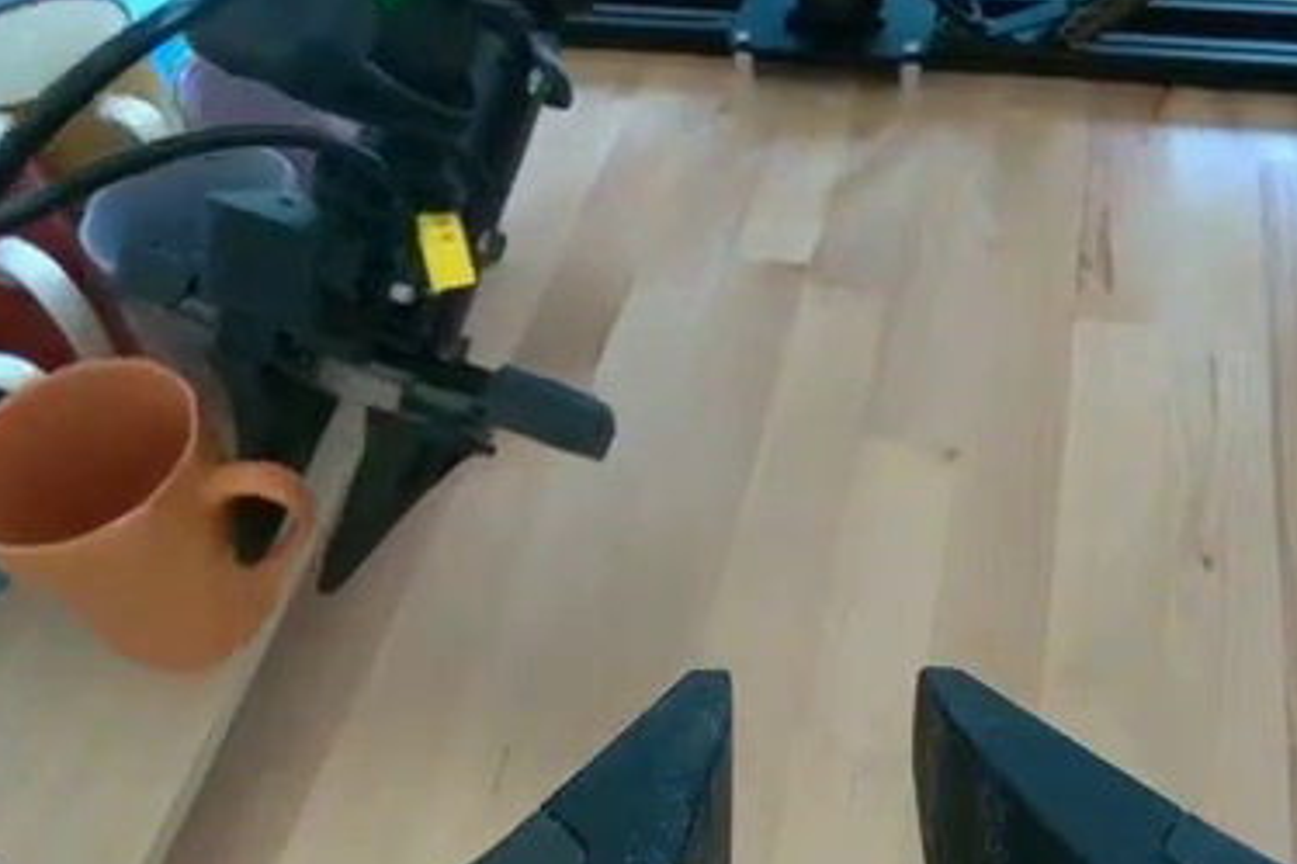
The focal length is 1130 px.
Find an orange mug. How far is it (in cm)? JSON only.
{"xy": [98, 484], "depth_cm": 42.7}
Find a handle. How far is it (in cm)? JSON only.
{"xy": [22, 265], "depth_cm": 44.4}
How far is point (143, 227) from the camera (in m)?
0.460
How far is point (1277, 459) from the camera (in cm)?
52.1
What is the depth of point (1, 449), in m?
0.398
